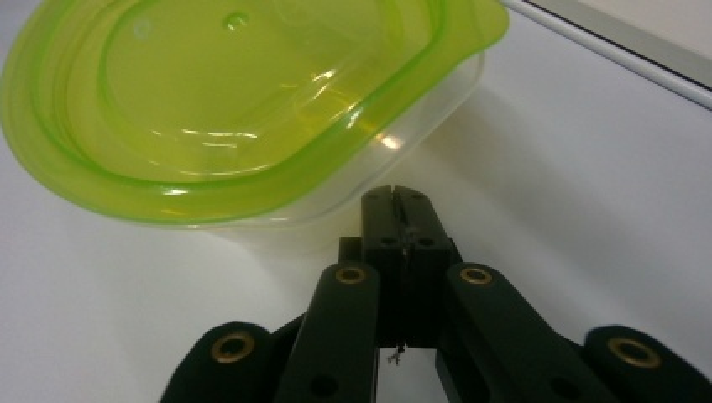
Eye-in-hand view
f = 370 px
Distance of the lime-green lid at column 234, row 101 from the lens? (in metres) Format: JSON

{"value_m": 0.145}

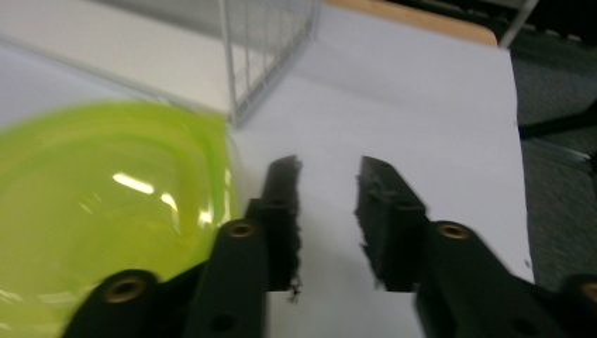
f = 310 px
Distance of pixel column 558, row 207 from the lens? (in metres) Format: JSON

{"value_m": 0.971}

